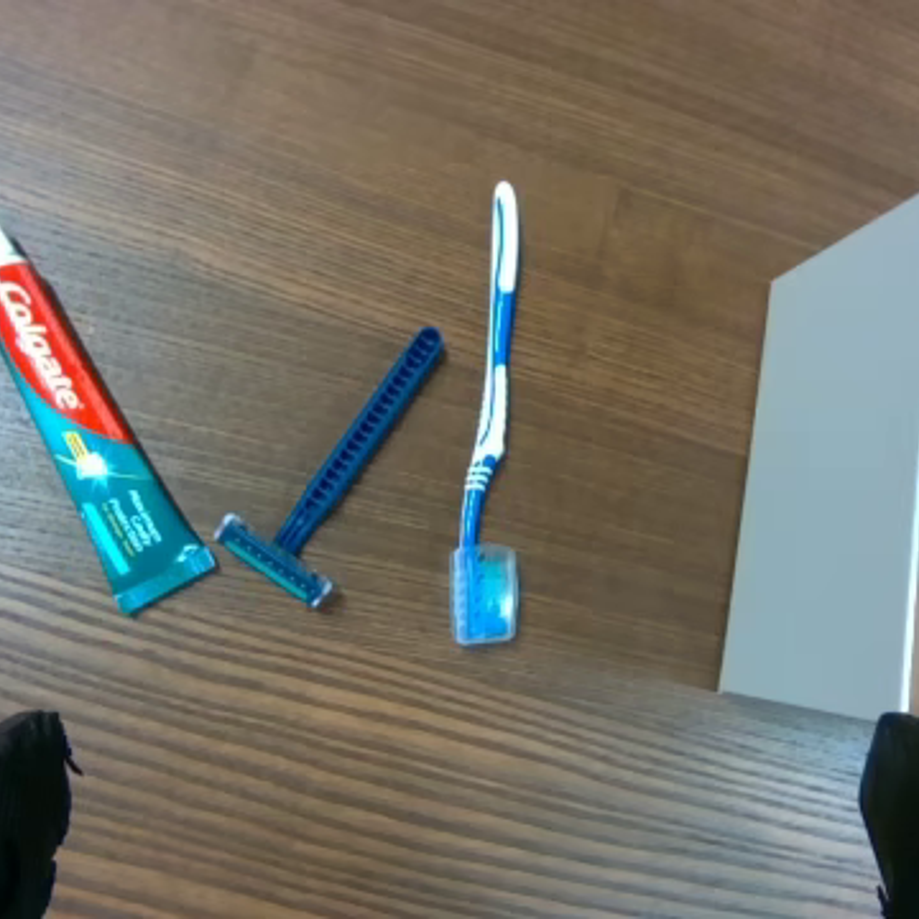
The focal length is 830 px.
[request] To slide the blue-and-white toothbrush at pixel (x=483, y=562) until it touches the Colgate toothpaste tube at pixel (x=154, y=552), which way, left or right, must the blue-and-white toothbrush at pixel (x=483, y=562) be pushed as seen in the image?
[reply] left
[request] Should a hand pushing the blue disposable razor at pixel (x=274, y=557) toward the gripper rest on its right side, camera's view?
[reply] no
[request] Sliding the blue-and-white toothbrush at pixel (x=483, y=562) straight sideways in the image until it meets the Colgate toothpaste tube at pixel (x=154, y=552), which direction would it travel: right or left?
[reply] left
